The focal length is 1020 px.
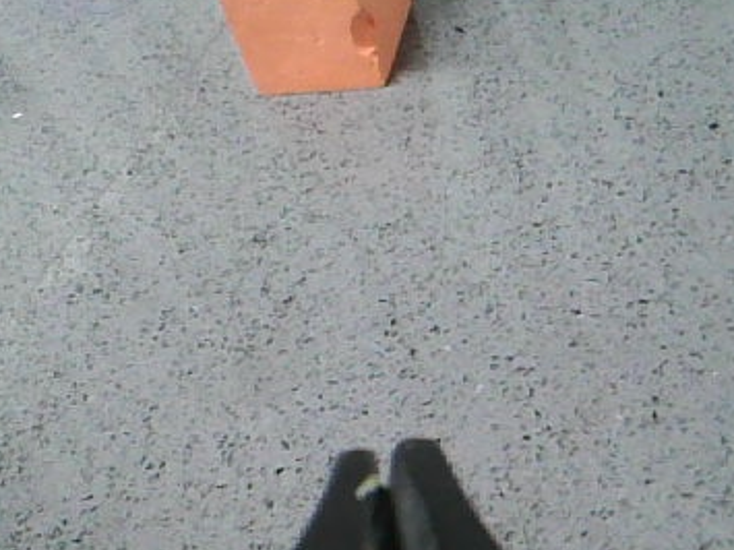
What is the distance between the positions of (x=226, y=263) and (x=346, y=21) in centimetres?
10.9

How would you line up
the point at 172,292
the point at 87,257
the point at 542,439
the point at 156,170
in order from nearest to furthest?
the point at 542,439, the point at 172,292, the point at 87,257, the point at 156,170

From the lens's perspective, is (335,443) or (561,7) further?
(561,7)

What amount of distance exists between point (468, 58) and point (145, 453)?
0.677 ft

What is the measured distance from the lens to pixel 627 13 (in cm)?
41.1

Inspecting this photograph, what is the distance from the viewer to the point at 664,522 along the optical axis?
0.872ft

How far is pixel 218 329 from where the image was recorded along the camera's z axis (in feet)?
1.164

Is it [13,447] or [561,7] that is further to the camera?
[561,7]

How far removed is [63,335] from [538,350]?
175mm

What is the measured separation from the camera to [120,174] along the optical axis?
43.1 cm

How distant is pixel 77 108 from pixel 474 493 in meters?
0.285

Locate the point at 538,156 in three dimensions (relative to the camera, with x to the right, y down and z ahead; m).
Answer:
(0.063, -0.043, 0.369)

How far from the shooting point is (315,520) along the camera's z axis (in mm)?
96

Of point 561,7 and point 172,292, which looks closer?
point 172,292

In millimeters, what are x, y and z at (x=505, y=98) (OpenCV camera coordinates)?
(54, -69, 397)

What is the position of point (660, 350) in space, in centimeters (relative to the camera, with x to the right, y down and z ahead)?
(8.7, 2.2, 30.0)

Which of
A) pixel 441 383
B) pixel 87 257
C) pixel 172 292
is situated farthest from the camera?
pixel 87 257

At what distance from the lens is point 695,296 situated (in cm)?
31.0

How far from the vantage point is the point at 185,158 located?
42.6cm

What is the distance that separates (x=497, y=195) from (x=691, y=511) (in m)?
0.137

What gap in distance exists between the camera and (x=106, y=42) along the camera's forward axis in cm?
50.8

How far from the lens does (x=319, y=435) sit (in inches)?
12.36

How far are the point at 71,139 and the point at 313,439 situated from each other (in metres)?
0.216
